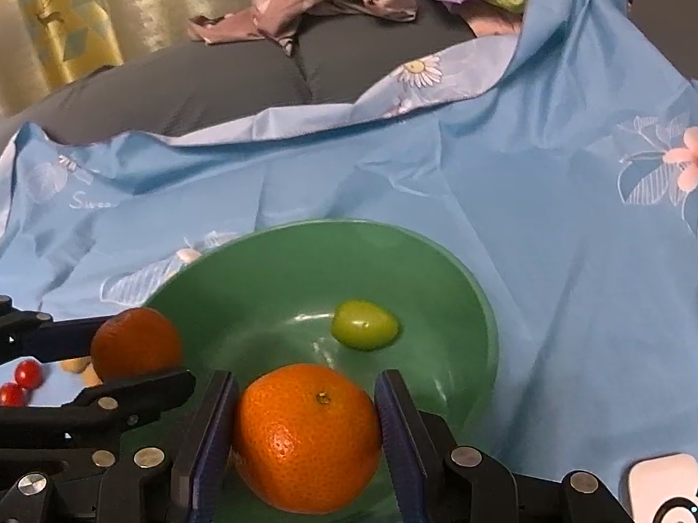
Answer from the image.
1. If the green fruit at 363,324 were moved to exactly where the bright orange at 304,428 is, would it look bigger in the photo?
yes
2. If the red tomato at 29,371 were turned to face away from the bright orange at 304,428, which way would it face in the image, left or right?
left
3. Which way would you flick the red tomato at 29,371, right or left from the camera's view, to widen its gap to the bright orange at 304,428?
left
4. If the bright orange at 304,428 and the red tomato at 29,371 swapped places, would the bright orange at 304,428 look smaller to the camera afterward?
yes
